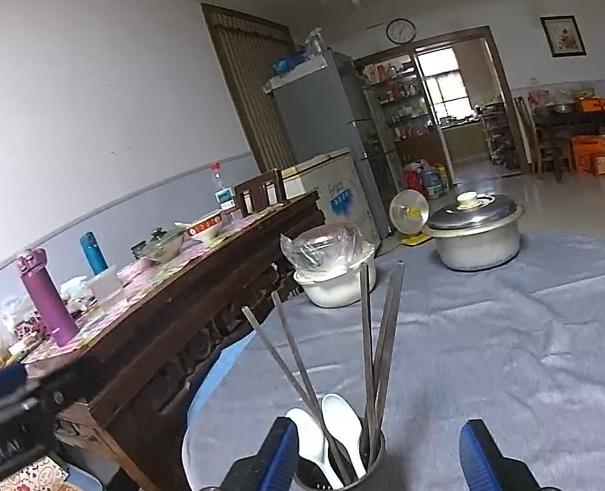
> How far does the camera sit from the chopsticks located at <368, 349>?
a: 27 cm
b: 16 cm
a: 27 cm
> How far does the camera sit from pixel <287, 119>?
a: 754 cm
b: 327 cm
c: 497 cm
b: 327 cm
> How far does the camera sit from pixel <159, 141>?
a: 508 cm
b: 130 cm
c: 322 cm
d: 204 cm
d: 204 cm
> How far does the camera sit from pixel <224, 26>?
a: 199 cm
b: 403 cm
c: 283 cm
c: 283 cm
